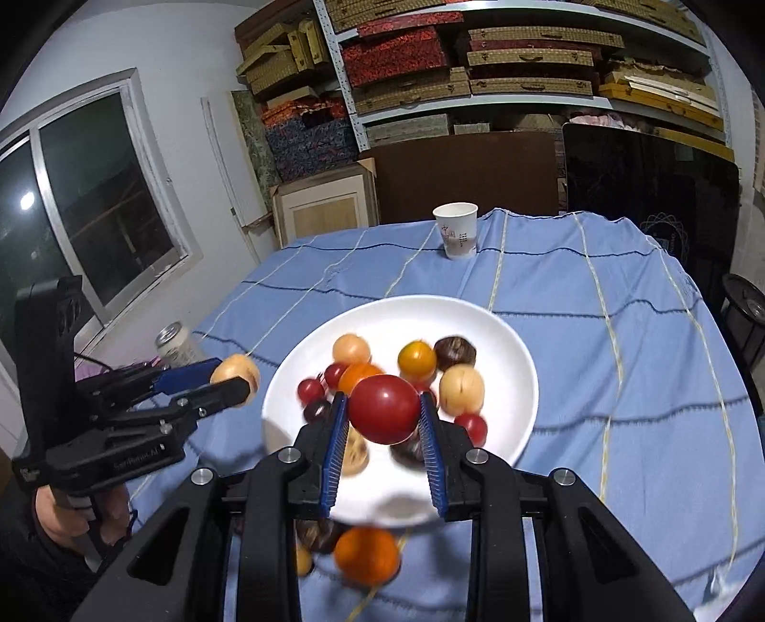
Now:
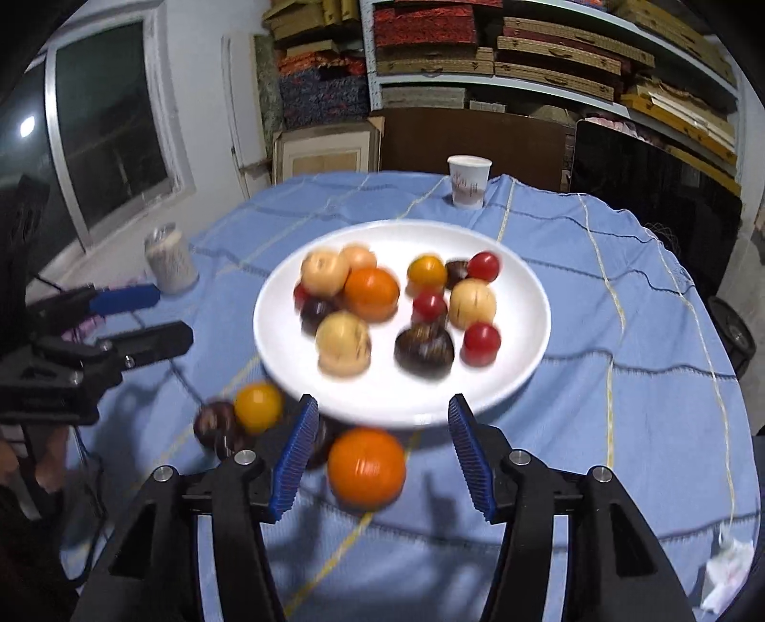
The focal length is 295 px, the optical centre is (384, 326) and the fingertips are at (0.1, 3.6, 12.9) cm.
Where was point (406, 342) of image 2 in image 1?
[397, 444]
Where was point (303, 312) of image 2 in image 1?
[305, 414]
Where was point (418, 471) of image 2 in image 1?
[414, 553]
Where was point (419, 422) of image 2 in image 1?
[413, 519]
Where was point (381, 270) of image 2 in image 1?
[372, 365]
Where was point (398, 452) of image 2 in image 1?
[394, 544]
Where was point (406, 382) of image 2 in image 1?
[401, 474]
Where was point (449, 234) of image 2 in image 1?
[439, 304]
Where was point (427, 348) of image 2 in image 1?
[416, 446]
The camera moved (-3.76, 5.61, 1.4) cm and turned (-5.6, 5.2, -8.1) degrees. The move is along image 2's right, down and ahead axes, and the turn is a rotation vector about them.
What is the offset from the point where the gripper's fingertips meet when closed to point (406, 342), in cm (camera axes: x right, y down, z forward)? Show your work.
Match in image 1: (397, 444)
Lens distortion: too large to triangulate
Depth ≈ 21.5 cm
Right of the camera = (x - centre x) * depth / focal length = (406 - 384) * 21.5 / 295 = 1.6 cm
Down from the camera = (y - centre y) * depth / focal length = (342 - 326) * 21.5 / 295 = 1.2 cm
From the fingertips = (right, down, depth) - fingertips = (1.6, 1.2, 21.5) - (0.1, 3.6, 12.9) = (1.5, -2.4, 8.6) cm
Between the fingers? no
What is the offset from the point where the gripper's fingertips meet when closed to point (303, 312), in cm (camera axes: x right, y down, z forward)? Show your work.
Match in image 1: (305, 414)
Lens distortion: too large to triangulate
Depth ≈ 24.4 cm
Right of the camera = (x - centre x) * depth / focal length = (303 - 384) * 24.4 / 295 = -6.7 cm
Down from the camera = (y - centre y) * depth / focal length = (312 - 326) * 24.4 / 295 = -1.2 cm
From the fingertips = (right, down, depth) - fingertips = (-6.7, -1.2, 24.4) - (0.1, 3.6, 12.9) = (-6.8, -4.8, 11.5) cm
Between the fingers? no
